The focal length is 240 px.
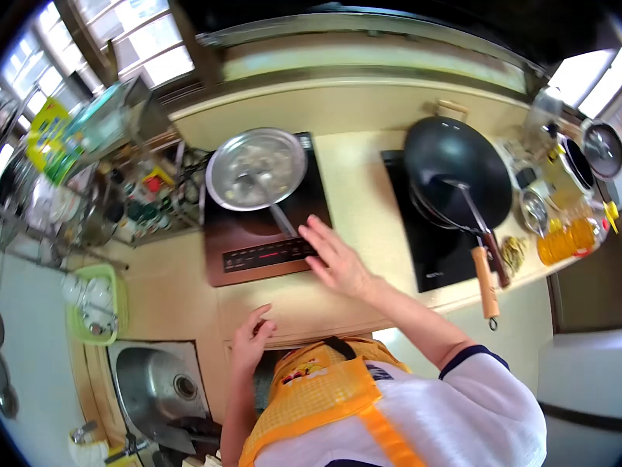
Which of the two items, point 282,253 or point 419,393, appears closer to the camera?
point 419,393

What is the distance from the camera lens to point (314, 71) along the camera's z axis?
1.697ft

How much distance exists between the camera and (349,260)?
347 millimetres

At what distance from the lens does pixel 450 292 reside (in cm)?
56.1

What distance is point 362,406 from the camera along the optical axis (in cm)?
18.3

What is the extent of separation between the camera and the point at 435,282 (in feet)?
2.336

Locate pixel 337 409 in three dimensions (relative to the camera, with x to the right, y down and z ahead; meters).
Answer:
(0.025, 0.175, 0.191)

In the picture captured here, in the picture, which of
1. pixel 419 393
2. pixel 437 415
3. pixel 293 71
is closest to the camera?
pixel 437 415

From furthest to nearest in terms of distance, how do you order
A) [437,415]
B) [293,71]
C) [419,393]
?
[293,71]
[419,393]
[437,415]

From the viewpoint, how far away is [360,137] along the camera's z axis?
27.15 inches

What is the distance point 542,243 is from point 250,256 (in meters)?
0.959

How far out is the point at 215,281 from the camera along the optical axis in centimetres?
52.4

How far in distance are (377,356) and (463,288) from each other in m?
0.355

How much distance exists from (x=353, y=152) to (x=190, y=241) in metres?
0.540

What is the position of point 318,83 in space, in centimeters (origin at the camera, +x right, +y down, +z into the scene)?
(1.5, -40.3, 55.1)

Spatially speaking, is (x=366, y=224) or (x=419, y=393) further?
(x=366, y=224)

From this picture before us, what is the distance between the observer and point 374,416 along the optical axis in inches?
6.61

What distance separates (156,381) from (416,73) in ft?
4.377

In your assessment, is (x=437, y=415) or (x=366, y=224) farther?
(x=366, y=224)

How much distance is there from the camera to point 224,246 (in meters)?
0.541

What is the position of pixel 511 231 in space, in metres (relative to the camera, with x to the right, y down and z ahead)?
(0.657, -0.019, 0.584)

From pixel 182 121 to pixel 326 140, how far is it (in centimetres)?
46.0

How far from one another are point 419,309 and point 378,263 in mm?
238
